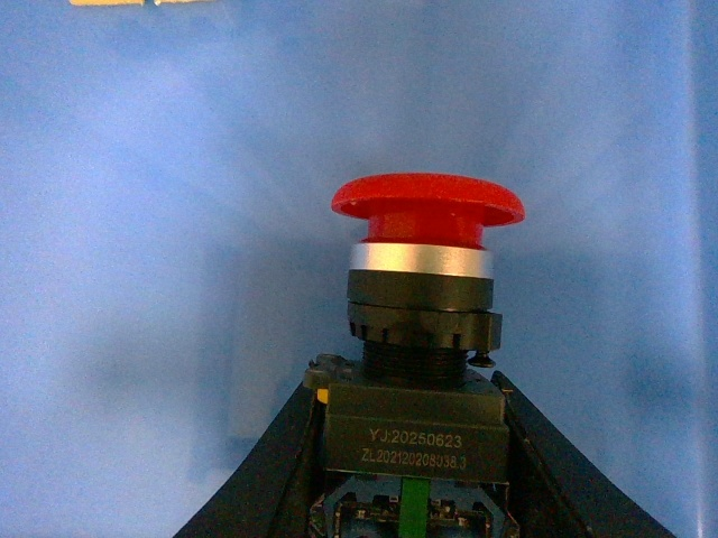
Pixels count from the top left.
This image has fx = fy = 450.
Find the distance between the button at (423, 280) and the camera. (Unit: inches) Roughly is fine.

About 3in from the camera.

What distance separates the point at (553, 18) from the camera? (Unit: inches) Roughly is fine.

5in.

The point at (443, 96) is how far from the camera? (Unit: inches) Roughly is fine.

Close to 5in.

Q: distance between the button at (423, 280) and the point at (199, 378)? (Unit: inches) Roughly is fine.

3in or so.

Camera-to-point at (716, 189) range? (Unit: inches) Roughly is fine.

5in, roughly.

